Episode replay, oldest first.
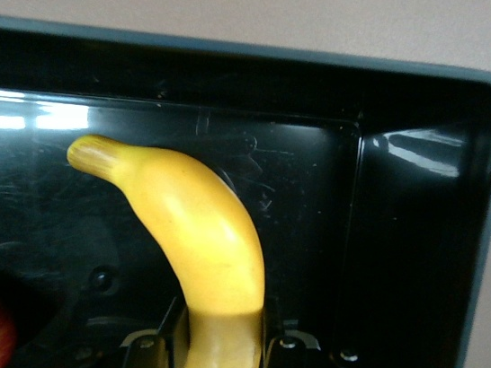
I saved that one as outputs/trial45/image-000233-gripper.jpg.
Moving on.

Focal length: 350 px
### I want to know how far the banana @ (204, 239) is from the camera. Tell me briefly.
Maybe 12.3 centimetres.

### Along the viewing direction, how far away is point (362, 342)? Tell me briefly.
The camera is 19.7 centimetres from point (362, 342).

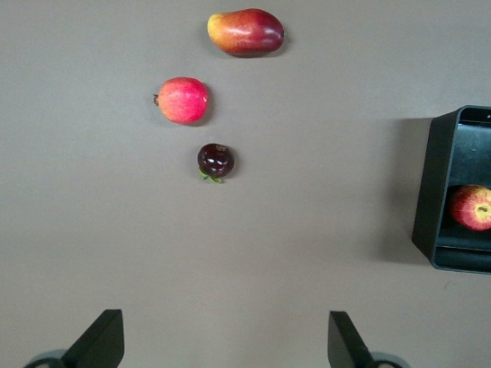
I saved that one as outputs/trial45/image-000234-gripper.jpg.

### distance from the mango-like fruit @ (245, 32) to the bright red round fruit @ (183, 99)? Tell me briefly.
About 14.0 centimetres apart.

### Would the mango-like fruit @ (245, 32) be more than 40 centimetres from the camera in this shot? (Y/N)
Y

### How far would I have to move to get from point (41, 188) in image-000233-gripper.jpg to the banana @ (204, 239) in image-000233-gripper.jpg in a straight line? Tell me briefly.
12.9 centimetres or so.

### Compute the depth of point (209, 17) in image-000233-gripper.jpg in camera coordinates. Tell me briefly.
I'd estimate 19.9 centimetres.

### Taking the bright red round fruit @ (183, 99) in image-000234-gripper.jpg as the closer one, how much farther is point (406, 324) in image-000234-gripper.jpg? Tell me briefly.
Estimated 8.9 centimetres.

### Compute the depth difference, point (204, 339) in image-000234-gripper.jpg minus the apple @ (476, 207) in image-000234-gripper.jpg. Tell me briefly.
Around 13.2 centimetres, I think.

